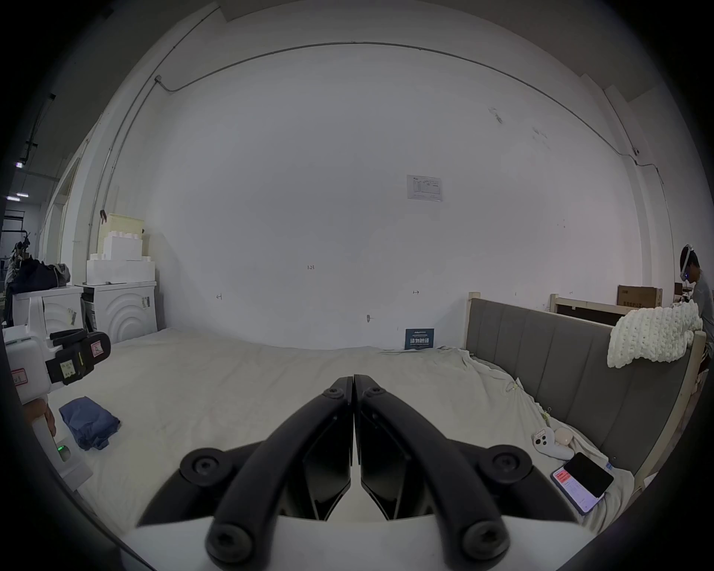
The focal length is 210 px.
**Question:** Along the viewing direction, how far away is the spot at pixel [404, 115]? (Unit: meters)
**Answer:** 1.150 meters

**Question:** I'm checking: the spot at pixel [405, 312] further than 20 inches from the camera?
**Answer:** yes

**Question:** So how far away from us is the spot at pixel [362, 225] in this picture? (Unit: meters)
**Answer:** 1.195 meters

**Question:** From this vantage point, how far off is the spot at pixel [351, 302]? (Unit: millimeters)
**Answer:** 1214 millimeters

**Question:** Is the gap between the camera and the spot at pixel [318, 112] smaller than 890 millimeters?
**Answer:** no

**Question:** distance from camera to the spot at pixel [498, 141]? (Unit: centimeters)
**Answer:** 114.8 centimeters

